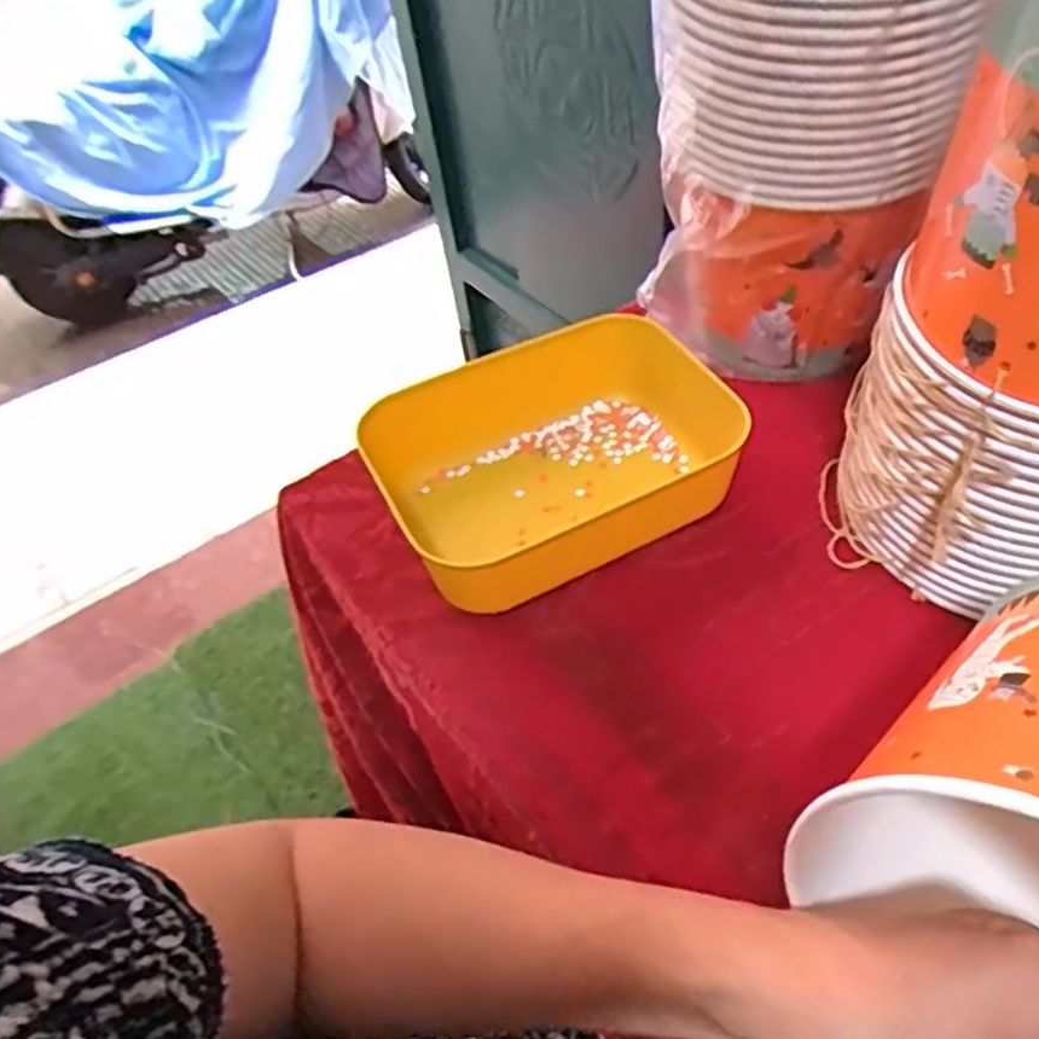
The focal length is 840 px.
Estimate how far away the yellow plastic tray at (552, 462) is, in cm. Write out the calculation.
Opposite edges: (402, 534), (726, 382)
Actual span ≈ 19.8 cm
Span in the image = √((726 - 402)² + (534 - 382)²) = 358 px
Depth = focal length · actual span / span in the image = 840 · 19.8 / 358 = 46.5 cm
